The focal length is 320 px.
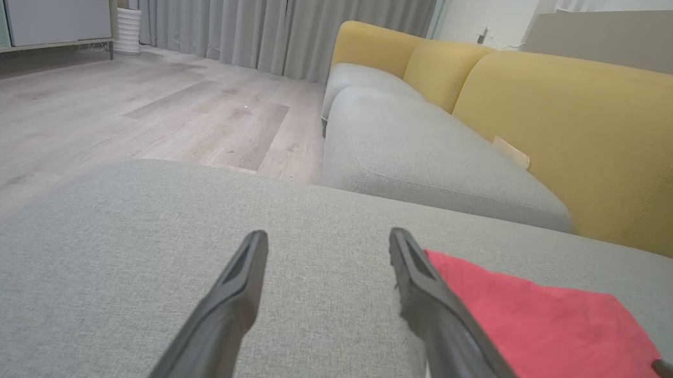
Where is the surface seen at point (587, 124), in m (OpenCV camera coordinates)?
(0.647, -0.167, 0.822)

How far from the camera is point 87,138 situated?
47.97 inches

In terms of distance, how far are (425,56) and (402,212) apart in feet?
7.022

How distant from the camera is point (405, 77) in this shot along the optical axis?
107.57 inches

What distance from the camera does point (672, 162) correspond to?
0.614 m

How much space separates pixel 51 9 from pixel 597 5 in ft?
9.872

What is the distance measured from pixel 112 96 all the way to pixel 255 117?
30.87 inches

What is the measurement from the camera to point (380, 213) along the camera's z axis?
1.369 ft

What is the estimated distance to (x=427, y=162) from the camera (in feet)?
2.420

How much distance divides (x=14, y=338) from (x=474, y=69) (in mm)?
1759

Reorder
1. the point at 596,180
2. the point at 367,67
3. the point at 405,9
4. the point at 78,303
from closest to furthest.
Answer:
the point at 78,303 → the point at 596,180 → the point at 367,67 → the point at 405,9

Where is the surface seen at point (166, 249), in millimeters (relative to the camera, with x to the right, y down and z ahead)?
(-150, 53, 268)

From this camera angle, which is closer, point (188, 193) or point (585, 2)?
point (188, 193)

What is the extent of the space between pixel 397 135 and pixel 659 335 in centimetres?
64.0

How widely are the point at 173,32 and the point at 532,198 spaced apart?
3918 mm

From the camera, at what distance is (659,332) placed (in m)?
0.307

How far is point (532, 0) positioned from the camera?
5.649 ft

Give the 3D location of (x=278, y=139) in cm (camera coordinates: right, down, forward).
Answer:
(-31.2, -26.2, 169.2)

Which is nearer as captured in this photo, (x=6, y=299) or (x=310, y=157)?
(x=6, y=299)

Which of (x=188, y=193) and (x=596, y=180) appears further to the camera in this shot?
(x=596, y=180)

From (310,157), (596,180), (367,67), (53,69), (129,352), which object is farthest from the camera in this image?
(367,67)

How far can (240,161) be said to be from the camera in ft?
4.405

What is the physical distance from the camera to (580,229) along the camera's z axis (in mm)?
758
